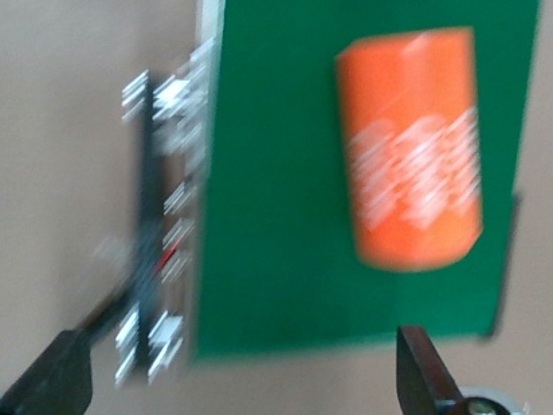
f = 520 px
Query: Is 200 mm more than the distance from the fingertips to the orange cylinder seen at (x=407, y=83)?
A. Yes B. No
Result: A
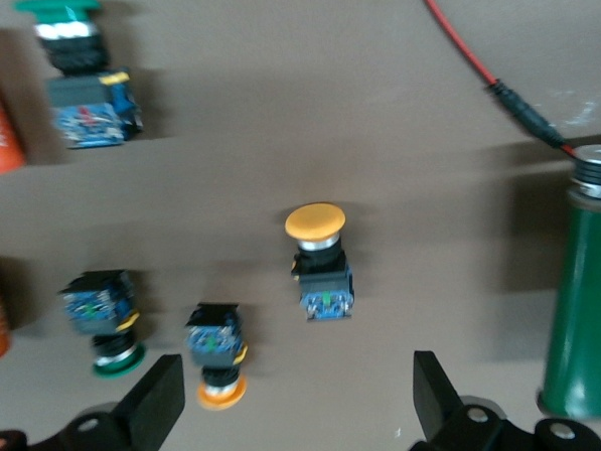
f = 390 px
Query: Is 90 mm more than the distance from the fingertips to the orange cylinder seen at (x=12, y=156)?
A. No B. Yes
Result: A
